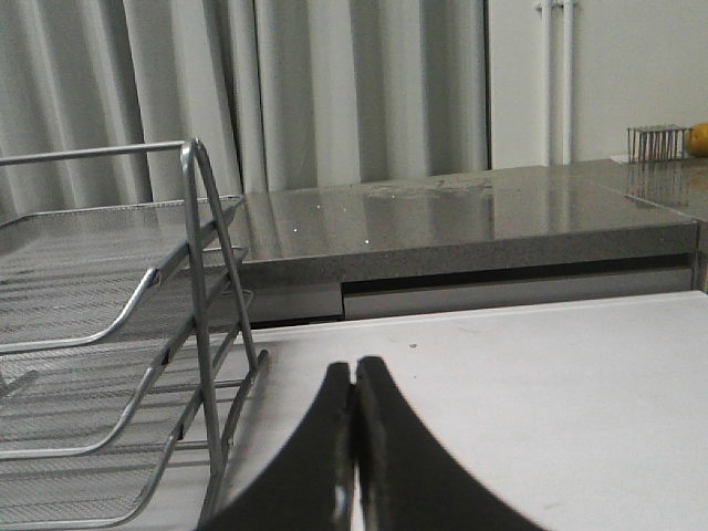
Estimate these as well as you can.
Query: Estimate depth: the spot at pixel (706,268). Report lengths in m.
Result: 0.68 m
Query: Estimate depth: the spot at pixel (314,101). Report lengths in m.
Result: 1.30 m
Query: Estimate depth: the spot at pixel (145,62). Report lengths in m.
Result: 1.23 m
